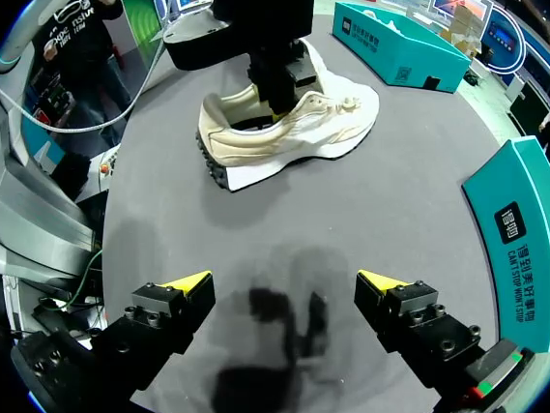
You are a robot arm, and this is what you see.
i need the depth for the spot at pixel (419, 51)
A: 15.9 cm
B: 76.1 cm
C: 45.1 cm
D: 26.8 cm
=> D
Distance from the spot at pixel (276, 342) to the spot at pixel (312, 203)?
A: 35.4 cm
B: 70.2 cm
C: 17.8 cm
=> C
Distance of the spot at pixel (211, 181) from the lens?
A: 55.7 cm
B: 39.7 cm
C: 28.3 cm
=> C
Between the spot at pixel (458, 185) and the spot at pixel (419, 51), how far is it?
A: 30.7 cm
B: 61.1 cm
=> A
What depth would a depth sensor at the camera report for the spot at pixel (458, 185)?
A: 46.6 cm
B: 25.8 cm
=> B
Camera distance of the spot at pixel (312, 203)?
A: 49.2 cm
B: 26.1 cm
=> B
